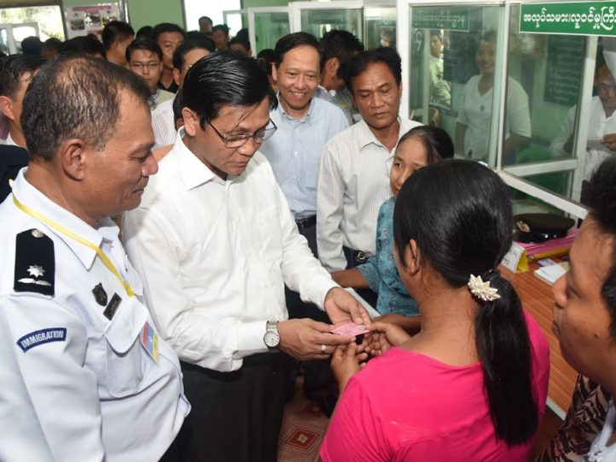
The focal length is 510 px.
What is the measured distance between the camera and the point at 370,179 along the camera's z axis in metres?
2.51

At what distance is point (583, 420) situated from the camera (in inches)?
42.6

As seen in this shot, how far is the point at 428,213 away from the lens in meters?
1.00

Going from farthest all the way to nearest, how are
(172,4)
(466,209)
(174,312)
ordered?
(172,4) → (174,312) → (466,209)

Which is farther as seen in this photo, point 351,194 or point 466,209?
point 351,194

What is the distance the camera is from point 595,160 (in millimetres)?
2254

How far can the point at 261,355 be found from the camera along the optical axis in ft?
5.45

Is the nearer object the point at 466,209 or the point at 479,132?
the point at 466,209

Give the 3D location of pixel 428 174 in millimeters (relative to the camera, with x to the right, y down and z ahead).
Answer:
(249, -118, 1043)

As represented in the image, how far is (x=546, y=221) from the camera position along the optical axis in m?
2.52

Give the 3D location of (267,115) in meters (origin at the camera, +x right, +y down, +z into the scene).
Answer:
(-0.12, -0.35, 1.56)

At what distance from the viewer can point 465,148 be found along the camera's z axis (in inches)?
130

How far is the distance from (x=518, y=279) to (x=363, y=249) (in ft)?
2.50

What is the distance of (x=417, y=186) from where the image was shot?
1.04m

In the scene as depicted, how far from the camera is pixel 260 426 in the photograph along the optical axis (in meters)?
1.72

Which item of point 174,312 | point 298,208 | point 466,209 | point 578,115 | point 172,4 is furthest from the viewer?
point 172,4

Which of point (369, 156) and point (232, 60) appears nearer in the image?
point (232, 60)

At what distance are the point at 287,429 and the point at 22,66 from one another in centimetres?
210

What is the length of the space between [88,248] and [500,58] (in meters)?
2.31

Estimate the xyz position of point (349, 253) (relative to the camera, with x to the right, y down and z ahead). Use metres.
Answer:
(0.23, 0.12, 2.76)

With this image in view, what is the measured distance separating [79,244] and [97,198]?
0.10 meters

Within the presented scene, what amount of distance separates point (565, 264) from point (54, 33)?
35.7 feet

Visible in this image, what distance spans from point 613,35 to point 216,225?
5.13 ft
